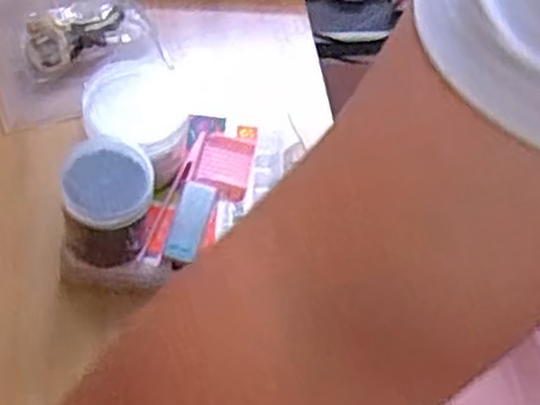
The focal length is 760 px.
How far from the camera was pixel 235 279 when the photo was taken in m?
0.284

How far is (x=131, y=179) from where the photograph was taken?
0.445 m

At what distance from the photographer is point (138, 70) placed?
59.3cm

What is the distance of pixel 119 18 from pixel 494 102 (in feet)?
1.415

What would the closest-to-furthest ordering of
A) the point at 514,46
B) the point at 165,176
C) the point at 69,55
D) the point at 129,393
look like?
the point at 514,46, the point at 129,393, the point at 165,176, the point at 69,55

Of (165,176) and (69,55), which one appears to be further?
(69,55)

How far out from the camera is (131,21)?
1.958 ft

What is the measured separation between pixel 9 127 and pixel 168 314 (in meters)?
0.326

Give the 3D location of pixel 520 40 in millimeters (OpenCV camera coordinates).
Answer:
(65, -43, 212)

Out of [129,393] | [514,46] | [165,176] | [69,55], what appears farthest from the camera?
[69,55]

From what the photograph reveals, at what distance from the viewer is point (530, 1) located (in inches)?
8.28

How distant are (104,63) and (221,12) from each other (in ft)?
0.396

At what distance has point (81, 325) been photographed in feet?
1.650

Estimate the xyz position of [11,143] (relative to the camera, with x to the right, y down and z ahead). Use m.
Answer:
(-0.193, -0.043, 0.549)

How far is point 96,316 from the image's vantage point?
501 millimetres

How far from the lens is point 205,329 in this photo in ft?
0.930

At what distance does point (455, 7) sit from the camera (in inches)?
8.94

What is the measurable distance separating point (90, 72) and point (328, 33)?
586 mm

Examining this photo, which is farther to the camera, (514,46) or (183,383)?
(183,383)

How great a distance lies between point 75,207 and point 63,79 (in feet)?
0.602

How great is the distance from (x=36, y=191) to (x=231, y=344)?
0.315 m

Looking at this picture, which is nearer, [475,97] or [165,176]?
[475,97]

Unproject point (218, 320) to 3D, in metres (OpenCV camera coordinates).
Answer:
(-0.020, 0.043, 0.284)
